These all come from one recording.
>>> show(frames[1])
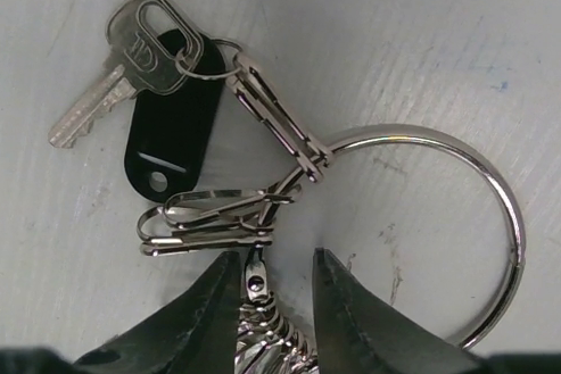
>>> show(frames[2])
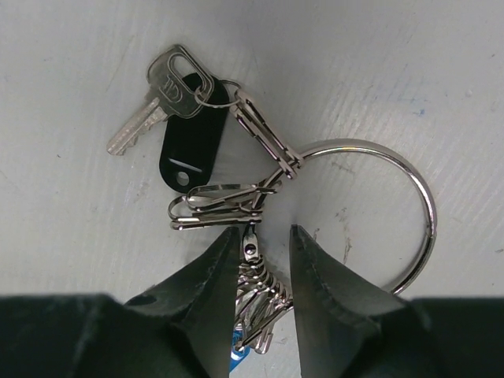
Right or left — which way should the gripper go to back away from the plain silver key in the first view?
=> right
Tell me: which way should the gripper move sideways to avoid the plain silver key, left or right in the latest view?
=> right
